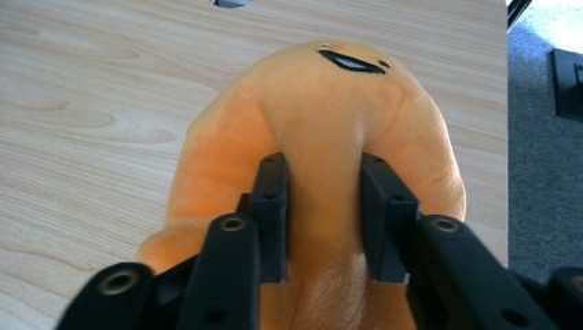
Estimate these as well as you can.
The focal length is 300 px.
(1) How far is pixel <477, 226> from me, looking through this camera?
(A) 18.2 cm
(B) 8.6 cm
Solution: (A)
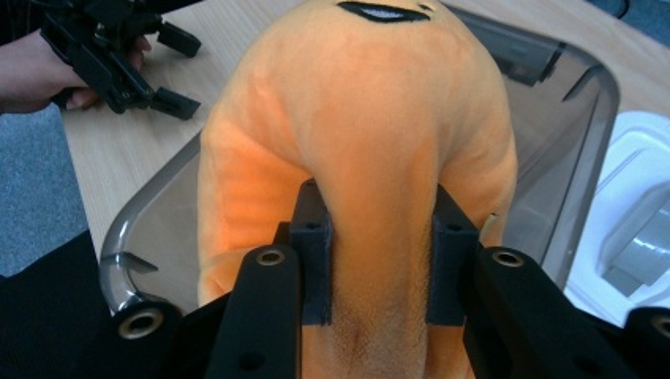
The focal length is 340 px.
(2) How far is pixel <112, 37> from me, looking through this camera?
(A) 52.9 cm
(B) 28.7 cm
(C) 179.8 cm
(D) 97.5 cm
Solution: (B)
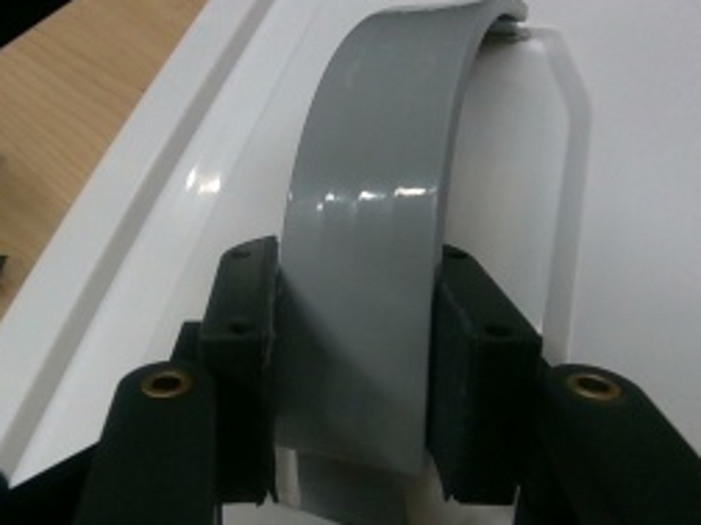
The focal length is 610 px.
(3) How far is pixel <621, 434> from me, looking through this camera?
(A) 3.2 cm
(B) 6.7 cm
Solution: (B)
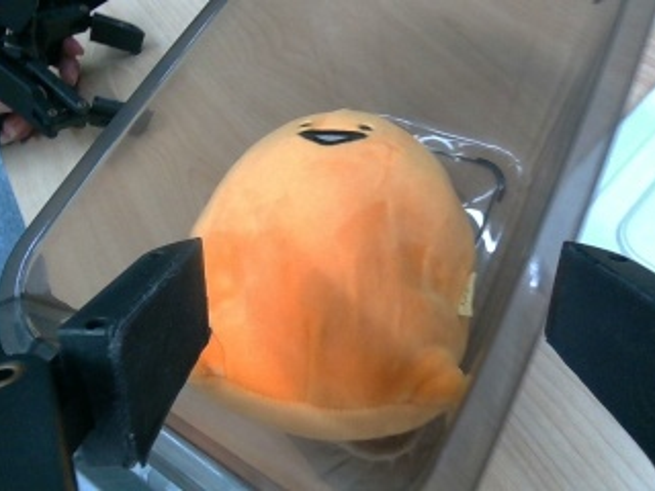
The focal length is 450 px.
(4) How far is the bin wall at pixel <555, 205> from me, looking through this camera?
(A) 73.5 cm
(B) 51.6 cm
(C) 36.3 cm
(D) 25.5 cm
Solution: (D)
